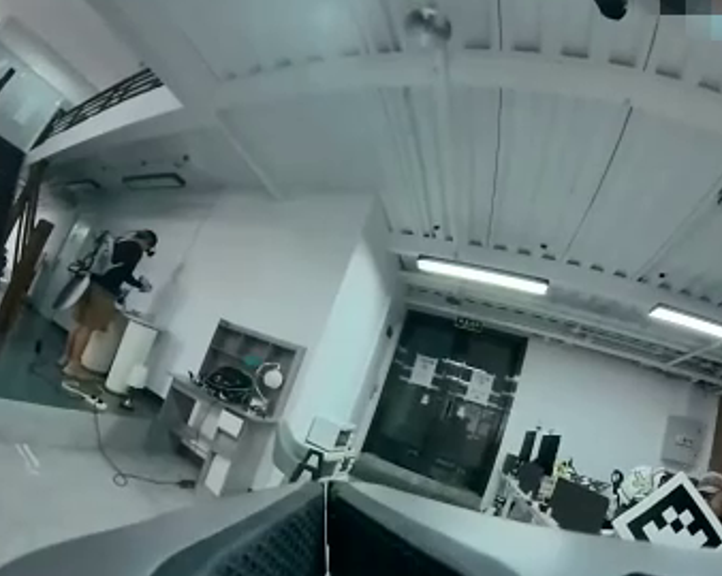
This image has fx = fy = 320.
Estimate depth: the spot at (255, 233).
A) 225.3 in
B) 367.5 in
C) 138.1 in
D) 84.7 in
C) 138.1 in
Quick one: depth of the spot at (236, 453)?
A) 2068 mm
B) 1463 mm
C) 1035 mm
A) 2068 mm
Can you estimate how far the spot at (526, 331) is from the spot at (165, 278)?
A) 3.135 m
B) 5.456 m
B) 5.456 m
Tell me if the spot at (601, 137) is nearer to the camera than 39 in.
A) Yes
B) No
B) No
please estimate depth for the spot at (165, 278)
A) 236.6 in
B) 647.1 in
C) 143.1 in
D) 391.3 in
C) 143.1 in
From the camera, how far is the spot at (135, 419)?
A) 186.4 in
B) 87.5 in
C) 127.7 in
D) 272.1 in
B) 87.5 in
